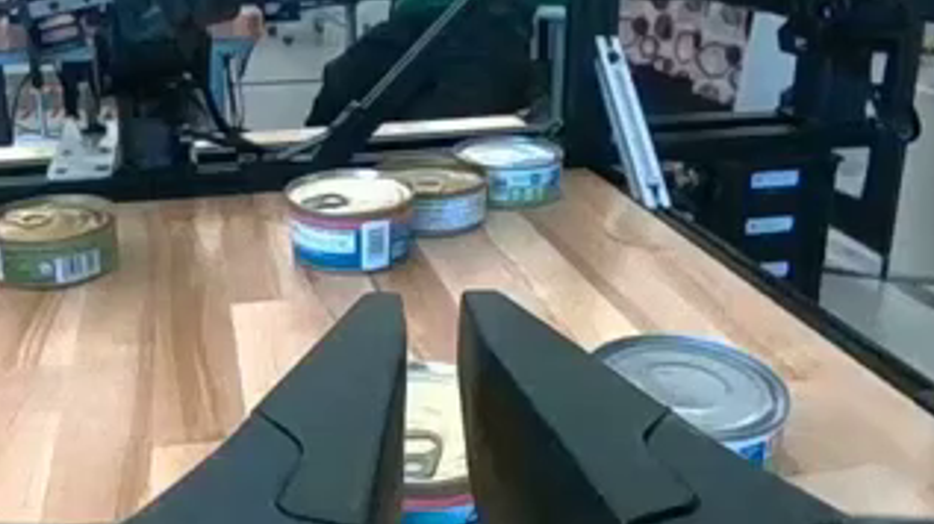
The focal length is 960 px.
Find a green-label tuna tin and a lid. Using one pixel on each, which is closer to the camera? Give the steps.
Green-label tuna tin: at (48, 236), depth ≈ 59.1 cm
Lid: at (723, 390), depth ≈ 39.9 cm
Comparison: 39.9 < 59.1
Closer to the camera: lid
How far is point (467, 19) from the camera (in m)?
0.748
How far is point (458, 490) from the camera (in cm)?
33.5
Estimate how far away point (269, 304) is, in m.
0.560
